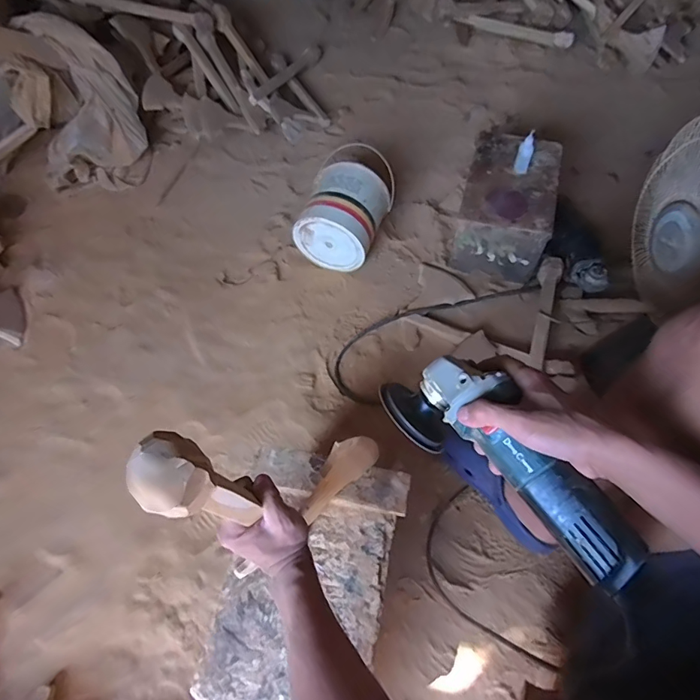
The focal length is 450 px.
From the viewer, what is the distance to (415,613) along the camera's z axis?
0.720 meters

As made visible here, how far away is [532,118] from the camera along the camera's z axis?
4.697 feet

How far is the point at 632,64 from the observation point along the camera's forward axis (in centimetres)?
140.2

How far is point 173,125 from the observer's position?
1.354m

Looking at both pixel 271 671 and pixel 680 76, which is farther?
pixel 680 76

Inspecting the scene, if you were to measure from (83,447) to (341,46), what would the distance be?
1500mm

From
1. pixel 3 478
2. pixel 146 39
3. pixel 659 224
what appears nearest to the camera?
pixel 659 224

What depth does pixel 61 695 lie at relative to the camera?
26.41 inches

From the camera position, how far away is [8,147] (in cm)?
116.7

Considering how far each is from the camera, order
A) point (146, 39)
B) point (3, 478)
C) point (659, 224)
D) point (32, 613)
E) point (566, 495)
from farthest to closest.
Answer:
point (146, 39) → point (3, 478) → point (32, 613) → point (659, 224) → point (566, 495)

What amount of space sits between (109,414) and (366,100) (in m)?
1.156

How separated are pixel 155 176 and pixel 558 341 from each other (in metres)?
1.156

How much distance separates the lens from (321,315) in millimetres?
1044

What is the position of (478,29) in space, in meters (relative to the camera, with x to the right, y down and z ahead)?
(0.405, -1.014, 1.426)

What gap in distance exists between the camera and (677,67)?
1.395 m

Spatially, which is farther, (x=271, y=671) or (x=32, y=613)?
(x=32, y=613)

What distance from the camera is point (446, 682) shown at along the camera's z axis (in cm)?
67.2

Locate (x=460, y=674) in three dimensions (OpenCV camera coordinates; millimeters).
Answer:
(165, 487, 677)

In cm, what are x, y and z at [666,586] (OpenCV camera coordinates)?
(28.9, 21.6, 41.1)

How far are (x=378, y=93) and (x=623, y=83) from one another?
0.766 meters

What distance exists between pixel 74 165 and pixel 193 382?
2.397 ft

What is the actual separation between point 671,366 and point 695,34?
165.7 cm

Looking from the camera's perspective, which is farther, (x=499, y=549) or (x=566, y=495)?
(x=499, y=549)
